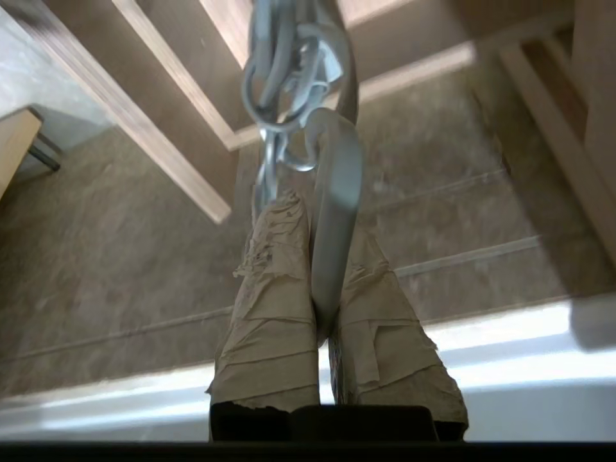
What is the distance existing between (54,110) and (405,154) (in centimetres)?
77.5

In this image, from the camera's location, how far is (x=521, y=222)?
1.324ft

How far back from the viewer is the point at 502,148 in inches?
18.15

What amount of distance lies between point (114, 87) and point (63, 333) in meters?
0.425

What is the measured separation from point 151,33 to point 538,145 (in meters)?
0.399

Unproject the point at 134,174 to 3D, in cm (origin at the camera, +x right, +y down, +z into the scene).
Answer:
(-32.8, -10.6, 76.2)

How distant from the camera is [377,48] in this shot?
44.8 centimetres

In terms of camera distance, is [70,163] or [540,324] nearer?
[540,324]

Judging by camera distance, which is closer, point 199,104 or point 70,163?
point 199,104

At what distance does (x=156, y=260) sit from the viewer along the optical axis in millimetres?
593

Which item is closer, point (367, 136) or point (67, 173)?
point (367, 136)

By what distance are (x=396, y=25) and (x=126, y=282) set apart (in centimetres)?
48.8

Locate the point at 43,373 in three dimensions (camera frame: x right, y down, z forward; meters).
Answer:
(-0.374, 0.201, 0.556)

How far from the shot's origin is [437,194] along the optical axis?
46.1cm

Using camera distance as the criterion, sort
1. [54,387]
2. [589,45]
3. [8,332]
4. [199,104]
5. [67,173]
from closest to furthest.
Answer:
[589,45] → [199,104] → [54,387] → [8,332] → [67,173]

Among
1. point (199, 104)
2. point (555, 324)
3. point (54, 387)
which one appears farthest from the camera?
point (54, 387)

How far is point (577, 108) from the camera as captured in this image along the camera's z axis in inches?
13.73

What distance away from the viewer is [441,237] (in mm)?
428

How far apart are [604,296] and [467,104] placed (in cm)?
27.3

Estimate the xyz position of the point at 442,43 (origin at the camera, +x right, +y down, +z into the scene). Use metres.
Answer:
(0.128, -0.180, 0.408)

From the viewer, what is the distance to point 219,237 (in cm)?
56.5

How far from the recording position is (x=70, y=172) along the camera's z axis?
882 millimetres

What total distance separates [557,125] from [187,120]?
13.54 inches
